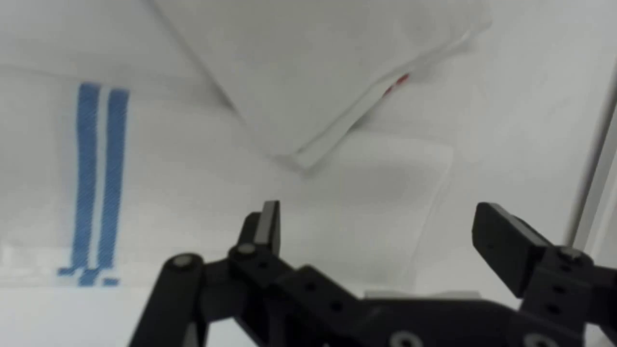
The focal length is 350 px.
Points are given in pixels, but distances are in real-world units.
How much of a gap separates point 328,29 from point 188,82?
98 millimetres

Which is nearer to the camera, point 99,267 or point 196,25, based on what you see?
point 196,25

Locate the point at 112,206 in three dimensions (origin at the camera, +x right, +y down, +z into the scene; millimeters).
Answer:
(-127, 20, 228)

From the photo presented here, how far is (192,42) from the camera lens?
21.4cm

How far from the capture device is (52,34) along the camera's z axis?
19.3 centimetres

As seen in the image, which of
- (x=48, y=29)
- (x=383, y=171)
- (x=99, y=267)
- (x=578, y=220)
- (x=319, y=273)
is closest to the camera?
(x=319, y=273)

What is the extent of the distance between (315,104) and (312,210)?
8.4cm

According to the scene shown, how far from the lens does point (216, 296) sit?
0.11m

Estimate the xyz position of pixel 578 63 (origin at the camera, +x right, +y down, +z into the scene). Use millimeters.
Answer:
(231, -96, 304)

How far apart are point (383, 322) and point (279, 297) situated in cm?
2.9

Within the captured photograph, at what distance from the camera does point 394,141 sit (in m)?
0.28

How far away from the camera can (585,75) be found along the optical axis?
1.024ft

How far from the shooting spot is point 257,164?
25.0 centimetres

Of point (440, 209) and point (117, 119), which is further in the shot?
point (440, 209)

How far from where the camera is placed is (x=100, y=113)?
0.666ft

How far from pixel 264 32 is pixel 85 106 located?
0.11 meters

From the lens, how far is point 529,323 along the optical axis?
0.08 metres

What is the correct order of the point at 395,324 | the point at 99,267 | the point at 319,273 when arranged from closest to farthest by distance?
the point at 395,324 < the point at 319,273 < the point at 99,267

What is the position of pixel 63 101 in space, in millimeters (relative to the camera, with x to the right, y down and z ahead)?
(-137, -41, 198)

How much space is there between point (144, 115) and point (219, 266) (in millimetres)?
136

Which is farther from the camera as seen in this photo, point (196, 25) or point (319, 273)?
point (196, 25)

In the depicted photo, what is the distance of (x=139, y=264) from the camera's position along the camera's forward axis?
252 millimetres

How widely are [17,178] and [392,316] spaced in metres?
0.23
